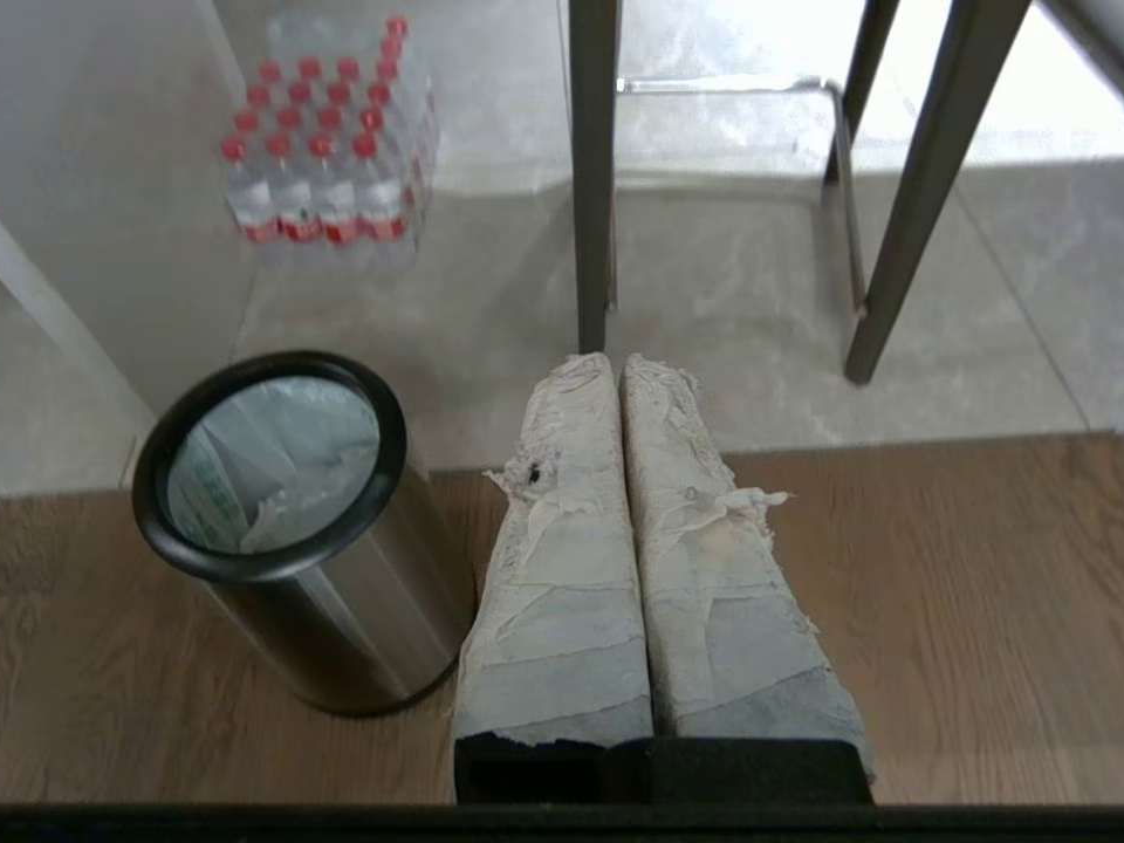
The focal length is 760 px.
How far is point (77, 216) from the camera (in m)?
0.731
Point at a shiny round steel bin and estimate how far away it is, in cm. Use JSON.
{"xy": [283, 501], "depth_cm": 70.3}
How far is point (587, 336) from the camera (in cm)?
94.5
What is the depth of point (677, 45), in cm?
149.8
